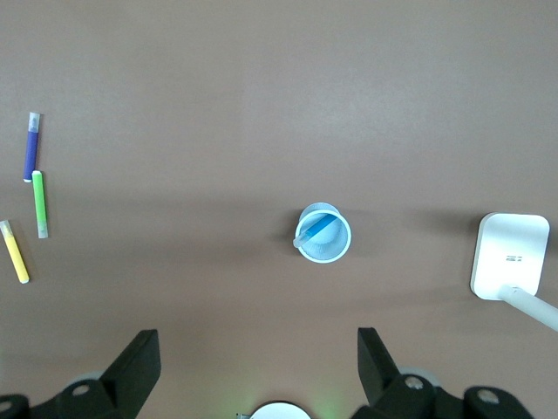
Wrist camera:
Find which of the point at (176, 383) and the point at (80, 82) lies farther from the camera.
The point at (176, 383).

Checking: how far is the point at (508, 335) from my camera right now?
Approximately 675 mm.

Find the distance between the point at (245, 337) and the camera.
Approximately 698 mm.

